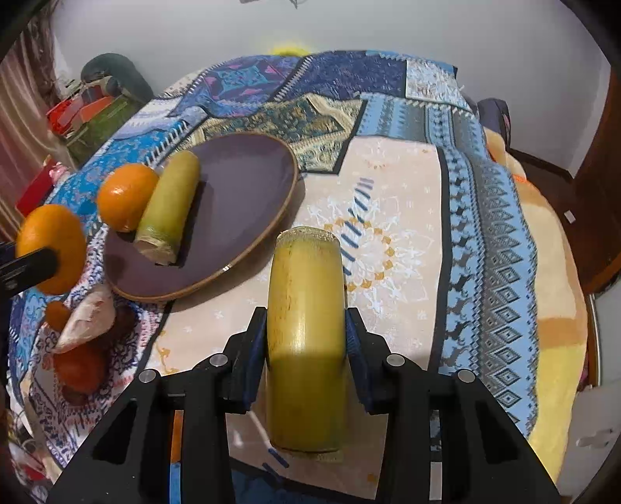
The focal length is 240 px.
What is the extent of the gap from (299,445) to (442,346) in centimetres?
9.3

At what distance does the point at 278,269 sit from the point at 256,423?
0.279ft

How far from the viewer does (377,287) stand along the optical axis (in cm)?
14.0

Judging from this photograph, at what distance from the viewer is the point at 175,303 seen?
5.64 inches

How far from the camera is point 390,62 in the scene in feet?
1.073

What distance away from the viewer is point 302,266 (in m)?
0.111

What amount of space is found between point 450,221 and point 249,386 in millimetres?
166

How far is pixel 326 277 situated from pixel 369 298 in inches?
1.67

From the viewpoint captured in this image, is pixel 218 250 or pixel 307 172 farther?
pixel 307 172

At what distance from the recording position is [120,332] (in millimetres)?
135

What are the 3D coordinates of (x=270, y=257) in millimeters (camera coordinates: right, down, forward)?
(-26, 4, 156)

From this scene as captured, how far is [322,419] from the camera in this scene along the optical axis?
7.8cm

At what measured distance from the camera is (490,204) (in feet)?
0.527

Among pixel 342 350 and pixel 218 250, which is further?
pixel 218 250

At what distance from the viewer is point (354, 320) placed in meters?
0.101

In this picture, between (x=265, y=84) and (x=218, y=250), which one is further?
(x=265, y=84)

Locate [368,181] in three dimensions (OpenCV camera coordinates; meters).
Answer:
(0.047, -0.057, 0.187)

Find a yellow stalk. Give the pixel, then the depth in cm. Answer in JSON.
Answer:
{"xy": [305, 310], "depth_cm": 9.9}
